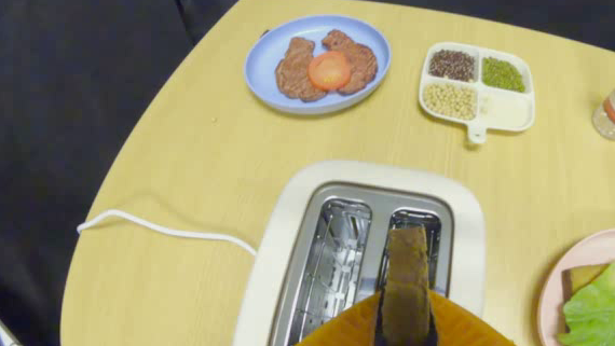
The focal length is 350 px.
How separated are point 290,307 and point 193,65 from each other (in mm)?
478

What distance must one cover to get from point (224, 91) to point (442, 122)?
0.997ft

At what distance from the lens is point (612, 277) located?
0.765ft

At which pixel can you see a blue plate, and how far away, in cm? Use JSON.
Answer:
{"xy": [263, 64], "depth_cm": 46.9}

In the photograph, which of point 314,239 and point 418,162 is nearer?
point 314,239

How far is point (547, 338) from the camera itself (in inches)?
9.18

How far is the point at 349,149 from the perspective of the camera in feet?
1.310

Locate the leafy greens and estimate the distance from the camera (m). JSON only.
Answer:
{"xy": [614, 309], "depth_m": 0.215}

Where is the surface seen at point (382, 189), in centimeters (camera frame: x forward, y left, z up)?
(19.1, -4.2, -1.1)

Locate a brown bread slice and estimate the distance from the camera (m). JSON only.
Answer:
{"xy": [581, 278], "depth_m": 0.250}

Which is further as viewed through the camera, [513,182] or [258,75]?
[258,75]

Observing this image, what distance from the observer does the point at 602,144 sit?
0.345 metres

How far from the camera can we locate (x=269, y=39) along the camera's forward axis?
1.583 ft

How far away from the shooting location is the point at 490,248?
312 mm

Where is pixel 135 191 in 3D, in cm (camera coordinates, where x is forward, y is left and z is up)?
(41.5, 23.2, -3.2)

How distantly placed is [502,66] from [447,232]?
0.387 meters

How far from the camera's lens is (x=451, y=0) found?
23.16 inches

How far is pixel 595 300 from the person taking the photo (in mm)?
229

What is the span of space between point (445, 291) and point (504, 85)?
377 mm

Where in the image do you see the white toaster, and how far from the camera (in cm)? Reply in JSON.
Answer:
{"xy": [281, 252], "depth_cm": 17.8}
